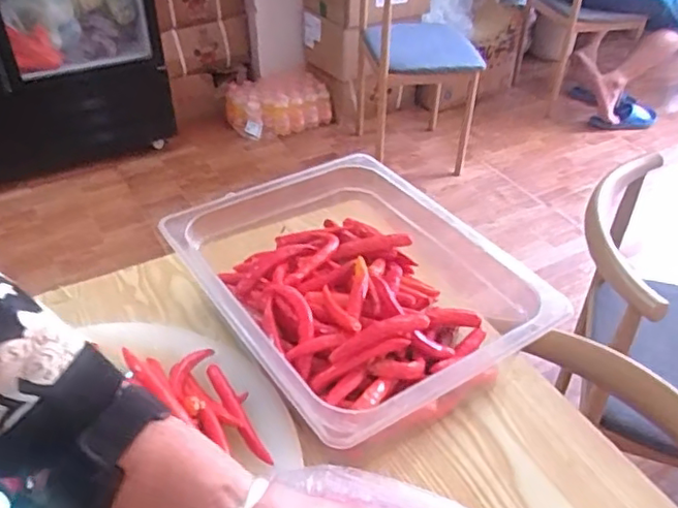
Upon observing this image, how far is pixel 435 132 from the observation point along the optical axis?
234.7cm

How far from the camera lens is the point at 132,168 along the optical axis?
2252 millimetres

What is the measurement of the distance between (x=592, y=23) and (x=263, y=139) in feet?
4.254

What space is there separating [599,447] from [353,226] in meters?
0.344

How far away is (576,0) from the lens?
2.243 meters

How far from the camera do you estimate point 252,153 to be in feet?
7.700

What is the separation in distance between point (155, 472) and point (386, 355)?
27.7 cm

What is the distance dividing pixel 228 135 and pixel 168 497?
2212 mm

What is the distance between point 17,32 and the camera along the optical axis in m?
1.893

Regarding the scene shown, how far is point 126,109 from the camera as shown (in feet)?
7.143

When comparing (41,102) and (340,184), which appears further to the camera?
(41,102)

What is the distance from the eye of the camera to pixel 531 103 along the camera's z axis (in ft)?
8.189

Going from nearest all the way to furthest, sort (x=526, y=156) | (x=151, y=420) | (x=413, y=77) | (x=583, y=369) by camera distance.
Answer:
(x=151, y=420) < (x=583, y=369) < (x=413, y=77) < (x=526, y=156)

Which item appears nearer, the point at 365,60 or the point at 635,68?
the point at 365,60

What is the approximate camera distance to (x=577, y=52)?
8.211 ft

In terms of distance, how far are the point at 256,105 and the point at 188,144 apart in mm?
283

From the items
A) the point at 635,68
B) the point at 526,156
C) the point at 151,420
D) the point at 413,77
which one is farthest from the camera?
the point at 635,68

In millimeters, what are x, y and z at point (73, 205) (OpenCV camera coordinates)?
(-878, -159, 2097)

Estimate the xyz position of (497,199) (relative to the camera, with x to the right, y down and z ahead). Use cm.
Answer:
(54.4, -18.6, 217.3)

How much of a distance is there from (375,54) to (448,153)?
1.420 feet

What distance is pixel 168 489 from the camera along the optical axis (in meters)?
0.313

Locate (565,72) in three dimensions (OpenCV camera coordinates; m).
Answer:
(0.938, -0.750, 2.619)

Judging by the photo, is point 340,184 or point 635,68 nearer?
point 340,184
